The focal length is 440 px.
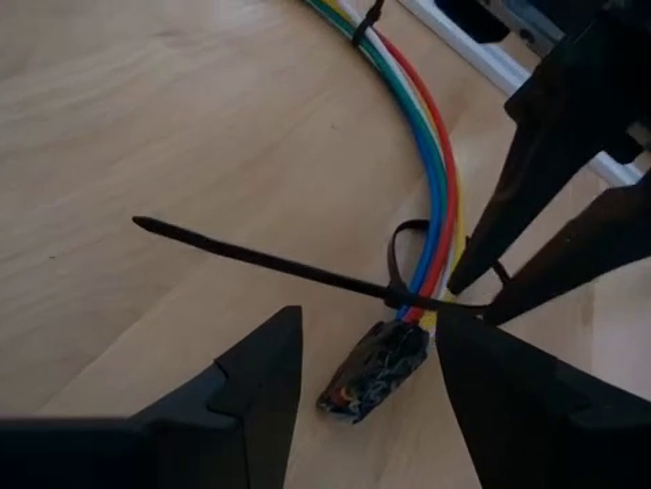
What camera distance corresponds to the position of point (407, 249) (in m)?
0.196

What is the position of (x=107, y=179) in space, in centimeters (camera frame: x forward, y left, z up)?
(14.1, 7.0, 2.1)

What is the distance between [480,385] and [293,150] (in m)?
0.138

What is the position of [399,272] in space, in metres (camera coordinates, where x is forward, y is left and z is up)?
(0.185, -0.031, -0.012)

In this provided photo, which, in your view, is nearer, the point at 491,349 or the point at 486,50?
the point at 491,349

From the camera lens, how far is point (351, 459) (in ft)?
0.437

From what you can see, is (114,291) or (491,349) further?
(114,291)

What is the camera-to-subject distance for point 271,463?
76mm

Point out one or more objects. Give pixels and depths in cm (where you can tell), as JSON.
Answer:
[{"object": "connector", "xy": [375, 374], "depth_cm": 13.4}, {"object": "cables", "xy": [430, 160]}]

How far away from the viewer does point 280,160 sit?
185 mm

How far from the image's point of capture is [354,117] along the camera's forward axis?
229mm

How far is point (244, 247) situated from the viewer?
15.4cm

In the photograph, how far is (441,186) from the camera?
0.731 ft

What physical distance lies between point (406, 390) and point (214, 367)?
0.332ft

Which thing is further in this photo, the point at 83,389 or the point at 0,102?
the point at 0,102

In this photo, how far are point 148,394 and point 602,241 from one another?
0.140 meters

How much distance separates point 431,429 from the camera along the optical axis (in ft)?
0.501

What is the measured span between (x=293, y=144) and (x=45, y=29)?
0.100 metres
